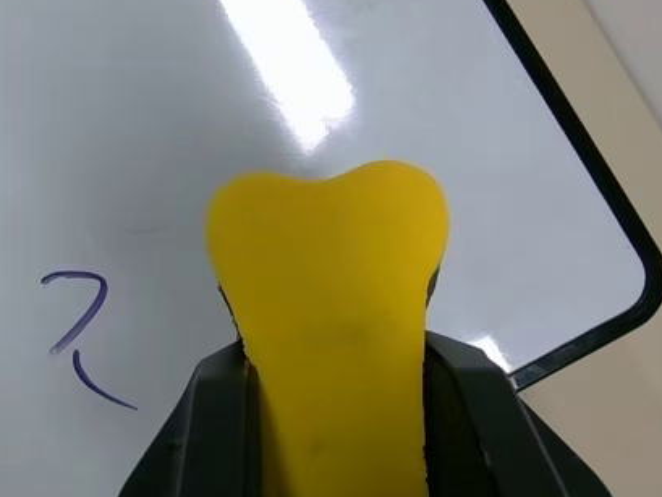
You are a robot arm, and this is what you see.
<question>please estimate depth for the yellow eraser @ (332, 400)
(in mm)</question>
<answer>80 mm.</answer>
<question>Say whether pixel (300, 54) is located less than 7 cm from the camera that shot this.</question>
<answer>No.</answer>
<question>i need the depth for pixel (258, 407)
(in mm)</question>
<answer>79 mm.</answer>
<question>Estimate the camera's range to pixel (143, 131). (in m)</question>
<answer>0.168 m.</answer>
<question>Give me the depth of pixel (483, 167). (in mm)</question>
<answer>169 mm.</answer>
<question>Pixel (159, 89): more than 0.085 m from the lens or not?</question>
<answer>Yes.</answer>
